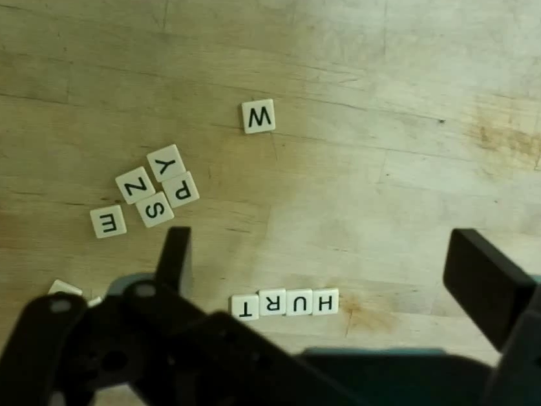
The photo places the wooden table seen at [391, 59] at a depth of 294 millimetres.
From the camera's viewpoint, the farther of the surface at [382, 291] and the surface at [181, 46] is the surface at [382, 291].
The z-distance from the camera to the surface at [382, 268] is 340 millimetres.
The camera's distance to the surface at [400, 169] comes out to 319 millimetres.
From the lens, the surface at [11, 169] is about 265 millimetres away.
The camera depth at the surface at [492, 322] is 139 millimetres.
